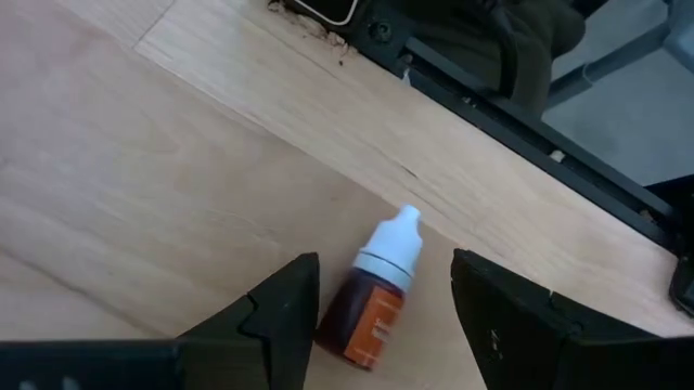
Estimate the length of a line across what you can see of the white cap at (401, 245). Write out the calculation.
Actual size: about 1.6 cm
Opposite edges: (374, 232), (419, 254)
Size in pixels = sqrt((419 - 374)^2 + (254 - 232)^2) = 50 px
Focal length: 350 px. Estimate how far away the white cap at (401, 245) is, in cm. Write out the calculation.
Distance from the camera = focal length * actual size / size in pixels = 350 * 1.6 / 50 = 11.2 cm
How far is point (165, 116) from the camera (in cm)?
10.7
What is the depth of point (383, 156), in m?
0.120
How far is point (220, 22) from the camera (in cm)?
11.6
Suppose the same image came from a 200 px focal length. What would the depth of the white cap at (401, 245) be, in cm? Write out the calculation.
Distance from the camera = focal length * actual size / size in pixels = 200 * 1.6 / 50 = 6.4 cm
